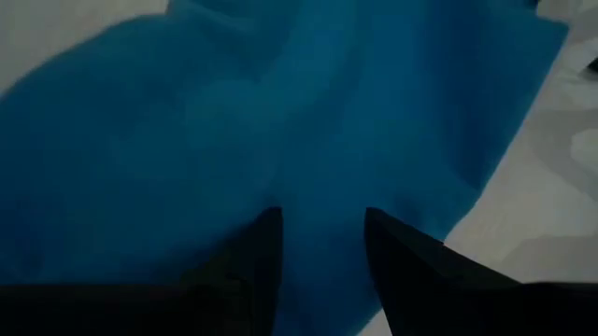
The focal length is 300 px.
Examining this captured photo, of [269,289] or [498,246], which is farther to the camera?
[498,246]

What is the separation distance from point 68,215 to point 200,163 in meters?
0.047

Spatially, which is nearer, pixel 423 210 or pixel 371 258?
pixel 371 258

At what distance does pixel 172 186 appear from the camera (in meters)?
0.111

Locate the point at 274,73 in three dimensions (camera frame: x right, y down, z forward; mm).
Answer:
(-11, -39, 120)

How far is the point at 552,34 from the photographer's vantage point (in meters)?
0.167

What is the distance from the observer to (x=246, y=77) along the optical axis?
11.6 centimetres

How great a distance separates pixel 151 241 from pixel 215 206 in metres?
0.026

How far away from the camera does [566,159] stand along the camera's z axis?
7.36 inches

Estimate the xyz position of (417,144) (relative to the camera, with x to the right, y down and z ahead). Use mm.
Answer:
(56, -13, 146)

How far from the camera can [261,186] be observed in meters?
0.120

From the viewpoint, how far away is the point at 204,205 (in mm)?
115

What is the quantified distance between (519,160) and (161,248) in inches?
7.59

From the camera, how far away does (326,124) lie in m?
0.128

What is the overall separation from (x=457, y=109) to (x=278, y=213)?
11.2 centimetres

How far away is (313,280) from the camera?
4.84 inches

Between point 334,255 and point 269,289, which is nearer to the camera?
point 269,289
